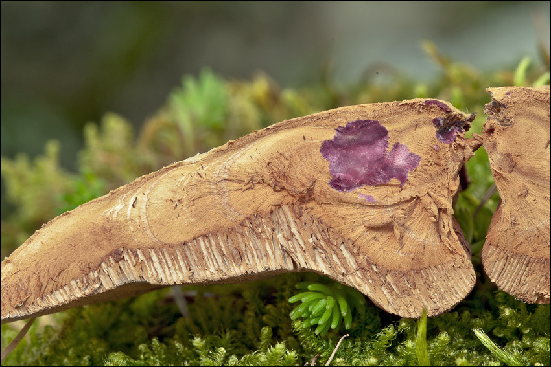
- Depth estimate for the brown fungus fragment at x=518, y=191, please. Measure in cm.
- Around 6.7 cm.
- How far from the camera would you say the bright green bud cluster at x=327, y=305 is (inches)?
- It's 2.9 in away.
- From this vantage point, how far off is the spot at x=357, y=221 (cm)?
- About 7.0 cm from the camera.
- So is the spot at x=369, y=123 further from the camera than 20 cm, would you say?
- Nope.
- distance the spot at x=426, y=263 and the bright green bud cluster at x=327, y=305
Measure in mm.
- Best guess: 14 mm.
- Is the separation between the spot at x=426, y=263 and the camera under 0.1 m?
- Yep.
